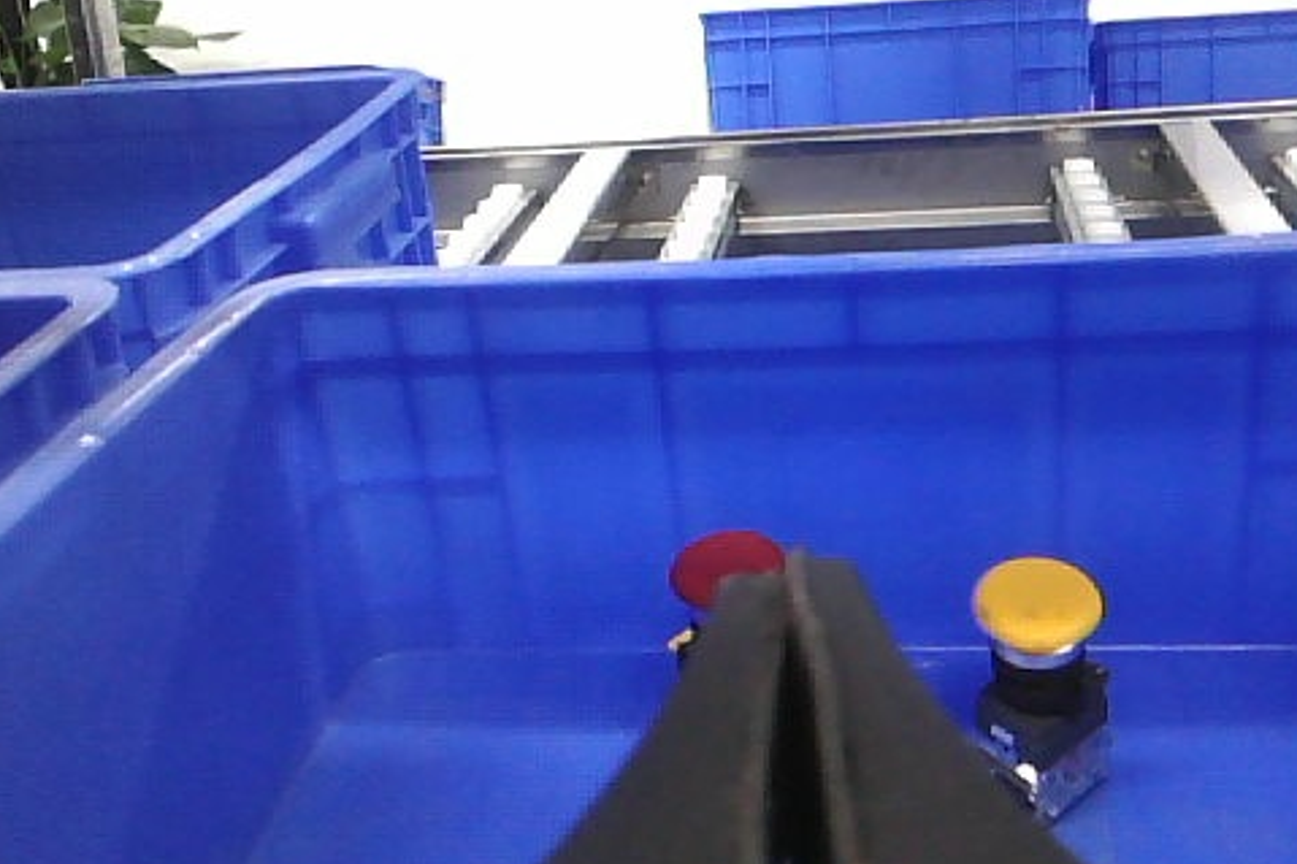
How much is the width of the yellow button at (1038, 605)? Around 0.038 meters
